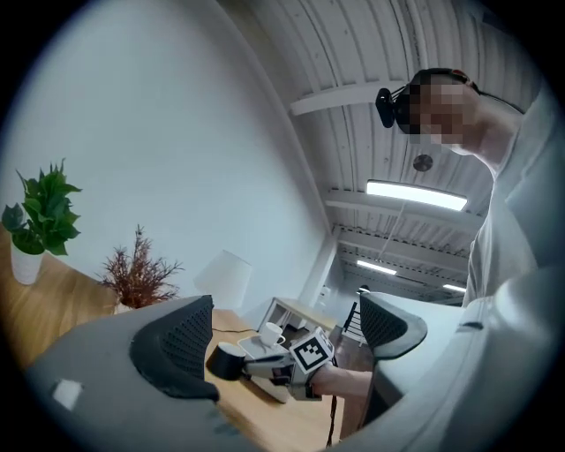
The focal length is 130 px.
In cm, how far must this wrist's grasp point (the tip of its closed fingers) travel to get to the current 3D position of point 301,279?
273.1

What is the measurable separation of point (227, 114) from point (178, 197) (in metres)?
0.826

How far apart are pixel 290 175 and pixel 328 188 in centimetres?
102.8

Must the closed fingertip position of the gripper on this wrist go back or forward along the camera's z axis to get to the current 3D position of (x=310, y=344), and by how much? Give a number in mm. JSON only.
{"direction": "forward", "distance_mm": 104}

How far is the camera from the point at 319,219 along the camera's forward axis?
107.29 inches

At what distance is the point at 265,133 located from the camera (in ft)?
4.164

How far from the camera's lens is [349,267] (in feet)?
14.192

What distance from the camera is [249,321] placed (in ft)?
5.231

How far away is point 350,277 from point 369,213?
309.2 centimetres

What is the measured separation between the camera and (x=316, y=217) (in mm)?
2605

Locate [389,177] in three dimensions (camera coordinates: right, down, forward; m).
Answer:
(1.556, -0.714, 1.577)

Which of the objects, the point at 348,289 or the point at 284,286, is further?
the point at 348,289

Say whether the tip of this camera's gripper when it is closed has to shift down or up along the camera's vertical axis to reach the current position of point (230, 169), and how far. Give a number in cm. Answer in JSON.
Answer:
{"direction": "up", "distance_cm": 55.9}

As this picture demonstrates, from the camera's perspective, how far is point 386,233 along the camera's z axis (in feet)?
8.587

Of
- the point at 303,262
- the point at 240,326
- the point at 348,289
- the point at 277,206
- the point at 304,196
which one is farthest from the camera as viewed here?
the point at 348,289

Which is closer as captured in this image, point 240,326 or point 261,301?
point 240,326

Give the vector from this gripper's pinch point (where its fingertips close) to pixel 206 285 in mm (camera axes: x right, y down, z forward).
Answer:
(-278, 157, 298)

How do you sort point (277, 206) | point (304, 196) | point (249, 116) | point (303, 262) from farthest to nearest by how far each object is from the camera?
point (303, 262) → point (304, 196) → point (277, 206) → point (249, 116)

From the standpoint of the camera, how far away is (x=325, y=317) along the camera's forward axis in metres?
1.938

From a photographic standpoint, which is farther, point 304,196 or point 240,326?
point 304,196

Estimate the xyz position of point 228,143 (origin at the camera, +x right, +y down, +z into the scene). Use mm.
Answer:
(-478, -721, 1009)

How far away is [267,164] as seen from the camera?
139.3 centimetres

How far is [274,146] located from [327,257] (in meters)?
2.512

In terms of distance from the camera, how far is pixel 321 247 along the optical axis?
314.2 cm

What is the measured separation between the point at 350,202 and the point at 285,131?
4.997ft

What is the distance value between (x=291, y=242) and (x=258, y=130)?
1557 millimetres

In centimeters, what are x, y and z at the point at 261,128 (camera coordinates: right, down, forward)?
(-22.5, -103.2, 121.7)
